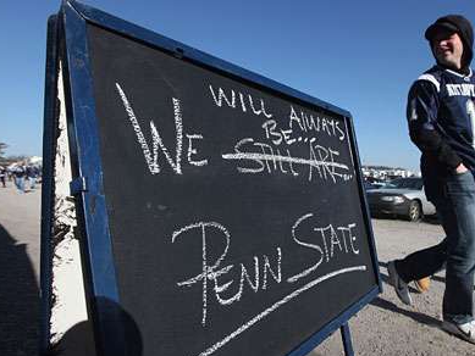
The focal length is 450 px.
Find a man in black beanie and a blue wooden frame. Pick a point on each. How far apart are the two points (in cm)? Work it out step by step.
Man in black beanie: at (451, 171), depth: about 227.4 cm
Blue wooden frame: at (49, 176), depth: about 114.1 cm
Gap in the image plane: about 139.0 cm
Depth gap = 227.4 - 114.1 = 113.3 cm
Total distance = sqrt(gap in the image plane^2 + depth gap^2) = sqrt(139.0^2 + 113.3^2) = 179.3 cm
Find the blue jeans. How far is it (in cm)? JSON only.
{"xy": [453, 246], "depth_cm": 232.0}
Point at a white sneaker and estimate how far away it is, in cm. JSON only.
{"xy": [471, 333], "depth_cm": 231.7}
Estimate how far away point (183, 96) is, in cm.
135.1
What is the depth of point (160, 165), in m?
1.240
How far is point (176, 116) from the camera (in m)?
1.315
